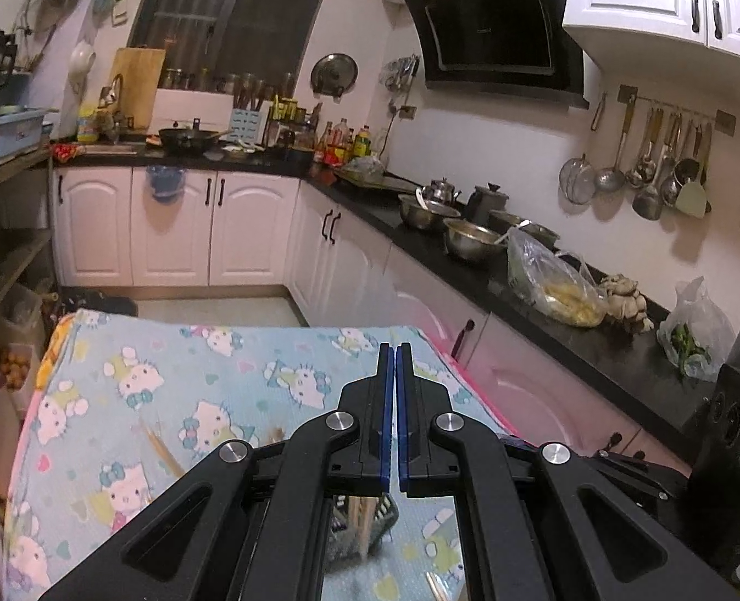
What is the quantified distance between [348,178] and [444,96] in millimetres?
729

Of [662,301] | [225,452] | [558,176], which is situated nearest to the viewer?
[225,452]

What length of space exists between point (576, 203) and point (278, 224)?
4.295 ft

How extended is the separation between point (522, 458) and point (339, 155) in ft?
6.05

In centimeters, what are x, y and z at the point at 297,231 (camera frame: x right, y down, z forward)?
(-35.2, -32.7, 158.6)

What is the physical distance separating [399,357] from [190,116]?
2.04 metres

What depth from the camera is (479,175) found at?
1.31m

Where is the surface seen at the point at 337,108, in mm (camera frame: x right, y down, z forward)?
(-222, -1202, 1884)

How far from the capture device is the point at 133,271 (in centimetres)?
133.9

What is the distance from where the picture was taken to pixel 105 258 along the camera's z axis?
1.22 metres

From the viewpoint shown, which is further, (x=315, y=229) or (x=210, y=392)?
(x=315, y=229)

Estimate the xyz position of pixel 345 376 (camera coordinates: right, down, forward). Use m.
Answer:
(-0.043, 0.134, 0.588)

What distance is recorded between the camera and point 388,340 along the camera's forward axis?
729mm

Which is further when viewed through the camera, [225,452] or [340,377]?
[340,377]

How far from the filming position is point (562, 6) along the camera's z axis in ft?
2.08

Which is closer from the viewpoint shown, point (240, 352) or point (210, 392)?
point (210, 392)

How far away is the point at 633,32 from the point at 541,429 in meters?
0.98

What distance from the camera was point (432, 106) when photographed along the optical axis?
1521 millimetres

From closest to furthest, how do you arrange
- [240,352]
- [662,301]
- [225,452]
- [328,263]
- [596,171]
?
[225,452] < [240,352] < [662,301] < [596,171] < [328,263]

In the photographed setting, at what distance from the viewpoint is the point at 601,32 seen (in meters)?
0.53

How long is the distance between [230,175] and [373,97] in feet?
3.74

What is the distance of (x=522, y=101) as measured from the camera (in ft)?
3.52

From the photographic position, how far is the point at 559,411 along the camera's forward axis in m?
0.53
